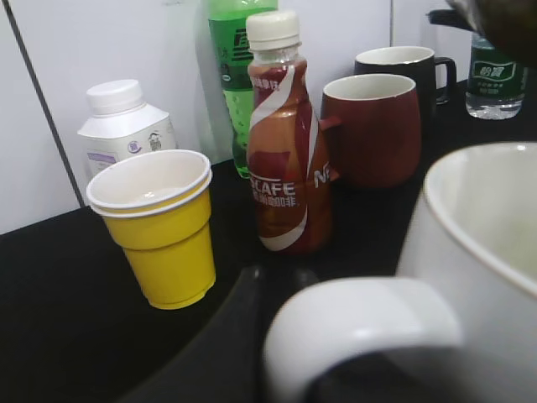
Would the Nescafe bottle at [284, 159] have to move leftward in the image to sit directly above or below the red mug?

no

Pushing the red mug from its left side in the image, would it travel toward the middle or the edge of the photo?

the edge

